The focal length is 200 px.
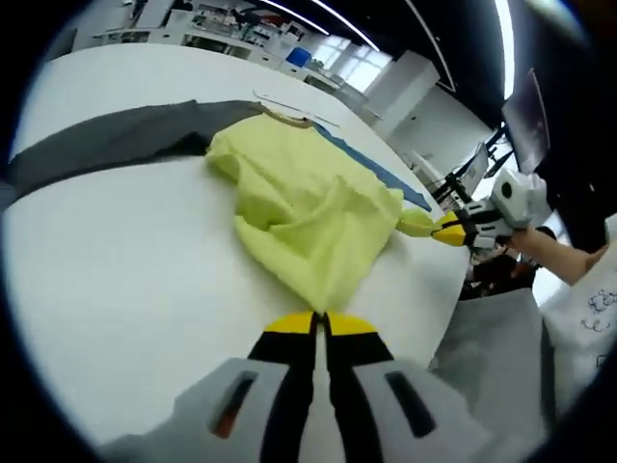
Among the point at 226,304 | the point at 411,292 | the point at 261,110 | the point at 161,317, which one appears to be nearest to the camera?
the point at 161,317

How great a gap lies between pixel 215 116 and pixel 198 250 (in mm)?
219

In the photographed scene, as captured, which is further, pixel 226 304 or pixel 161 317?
pixel 226 304

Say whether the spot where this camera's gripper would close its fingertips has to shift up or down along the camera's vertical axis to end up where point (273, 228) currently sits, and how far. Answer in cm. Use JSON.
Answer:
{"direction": "up", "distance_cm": 5.0}

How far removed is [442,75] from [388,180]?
5.310m

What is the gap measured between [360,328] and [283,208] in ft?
0.374

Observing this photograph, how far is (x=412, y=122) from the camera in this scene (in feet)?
14.648

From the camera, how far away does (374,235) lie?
0.221 meters

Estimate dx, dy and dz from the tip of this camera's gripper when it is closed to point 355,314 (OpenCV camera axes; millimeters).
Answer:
(36, 28, 45)

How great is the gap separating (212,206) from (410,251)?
0.962 ft

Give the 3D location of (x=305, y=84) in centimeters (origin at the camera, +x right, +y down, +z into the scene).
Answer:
(-6.6, -75.8, 88.6)

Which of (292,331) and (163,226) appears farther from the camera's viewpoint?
(163,226)

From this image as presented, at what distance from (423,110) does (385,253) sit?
5.712m

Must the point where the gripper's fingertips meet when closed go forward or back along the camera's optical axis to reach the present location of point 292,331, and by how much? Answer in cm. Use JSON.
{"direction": "back", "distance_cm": 4.0}

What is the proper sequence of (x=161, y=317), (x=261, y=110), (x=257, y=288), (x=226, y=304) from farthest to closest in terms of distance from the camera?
(x=261, y=110), (x=257, y=288), (x=226, y=304), (x=161, y=317)

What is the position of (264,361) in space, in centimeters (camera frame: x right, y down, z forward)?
(-2.0, 5.0, 6.1)

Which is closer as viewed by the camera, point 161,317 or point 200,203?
point 161,317

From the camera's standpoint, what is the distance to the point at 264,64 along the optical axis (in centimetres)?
169.3

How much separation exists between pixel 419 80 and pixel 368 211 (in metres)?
4.967

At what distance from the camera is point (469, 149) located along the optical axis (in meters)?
3.607

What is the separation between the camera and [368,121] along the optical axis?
137.32 inches

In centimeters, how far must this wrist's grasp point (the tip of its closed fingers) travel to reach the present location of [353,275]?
6.2

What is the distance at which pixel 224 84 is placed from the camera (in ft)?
1.135

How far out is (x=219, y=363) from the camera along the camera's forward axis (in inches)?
3.47

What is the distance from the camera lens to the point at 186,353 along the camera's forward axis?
80 mm

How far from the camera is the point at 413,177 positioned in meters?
0.791

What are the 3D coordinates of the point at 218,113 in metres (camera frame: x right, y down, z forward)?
(-0.149, -0.171, 0.245)
